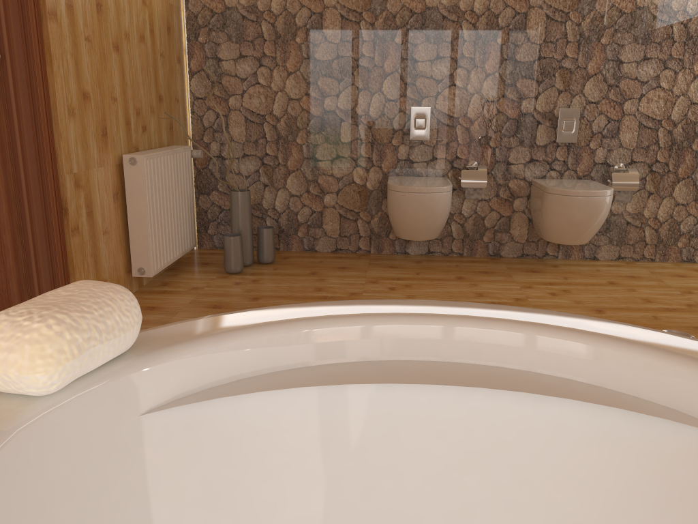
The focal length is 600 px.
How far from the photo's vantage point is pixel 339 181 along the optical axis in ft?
12.5

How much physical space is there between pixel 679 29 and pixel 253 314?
12.0ft

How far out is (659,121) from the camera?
358 cm

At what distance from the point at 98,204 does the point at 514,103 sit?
7.89 feet

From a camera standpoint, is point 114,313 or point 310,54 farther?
point 310,54

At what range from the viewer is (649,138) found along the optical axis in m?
3.61

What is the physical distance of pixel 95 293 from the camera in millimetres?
575

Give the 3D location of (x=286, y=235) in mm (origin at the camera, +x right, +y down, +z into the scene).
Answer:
(-406, -175, 3938)

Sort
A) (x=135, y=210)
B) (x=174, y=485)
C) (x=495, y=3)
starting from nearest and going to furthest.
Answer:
(x=174, y=485)
(x=135, y=210)
(x=495, y=3)

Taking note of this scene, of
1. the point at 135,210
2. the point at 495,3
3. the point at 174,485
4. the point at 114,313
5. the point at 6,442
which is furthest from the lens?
the point at 495,3

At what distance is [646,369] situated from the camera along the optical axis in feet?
2.12

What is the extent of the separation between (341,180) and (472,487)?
3.18 meters

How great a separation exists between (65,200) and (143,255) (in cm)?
59

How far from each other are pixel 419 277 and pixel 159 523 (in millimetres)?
2856

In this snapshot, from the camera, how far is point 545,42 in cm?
353

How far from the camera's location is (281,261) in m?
3.73

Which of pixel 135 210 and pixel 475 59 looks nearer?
pixel 135 210

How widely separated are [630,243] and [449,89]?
4.87 feet

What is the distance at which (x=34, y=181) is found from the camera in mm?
2351

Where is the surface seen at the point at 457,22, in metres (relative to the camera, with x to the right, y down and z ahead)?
(0.63, -1.40, 3.54)

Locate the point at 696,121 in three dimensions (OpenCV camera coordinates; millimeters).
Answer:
(2051, -827, 3570)

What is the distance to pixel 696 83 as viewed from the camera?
352 cm
